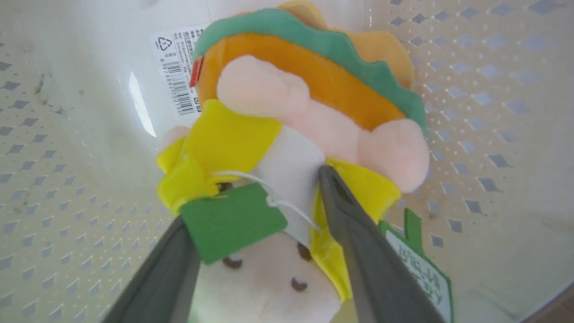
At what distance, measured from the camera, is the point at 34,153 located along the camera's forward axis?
0.143 m

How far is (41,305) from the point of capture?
113 millimetres

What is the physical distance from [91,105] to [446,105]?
25.1 centimetres

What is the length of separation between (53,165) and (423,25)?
26.0cm

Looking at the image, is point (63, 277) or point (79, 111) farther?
point (79, 111)

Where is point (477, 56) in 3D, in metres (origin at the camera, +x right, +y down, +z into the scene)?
(0.093, -0.051, 0.113)

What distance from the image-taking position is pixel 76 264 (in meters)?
0.138

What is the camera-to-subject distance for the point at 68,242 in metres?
0.142

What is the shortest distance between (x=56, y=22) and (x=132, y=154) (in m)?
0.108

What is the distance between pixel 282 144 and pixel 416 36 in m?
0.115

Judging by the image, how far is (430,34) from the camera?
134 millimetres

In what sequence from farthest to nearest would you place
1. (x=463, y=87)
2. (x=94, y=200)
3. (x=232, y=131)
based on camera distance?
(x=94, y=200), (x=463, y=87), (x=232, y=131)

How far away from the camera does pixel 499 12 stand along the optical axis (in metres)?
0.097

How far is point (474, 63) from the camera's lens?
11.5 cm

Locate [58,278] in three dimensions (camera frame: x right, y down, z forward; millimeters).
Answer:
(-135, 70, 127)

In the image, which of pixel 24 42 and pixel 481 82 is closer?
pixel 481 82

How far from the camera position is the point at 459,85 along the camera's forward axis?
0.414ft
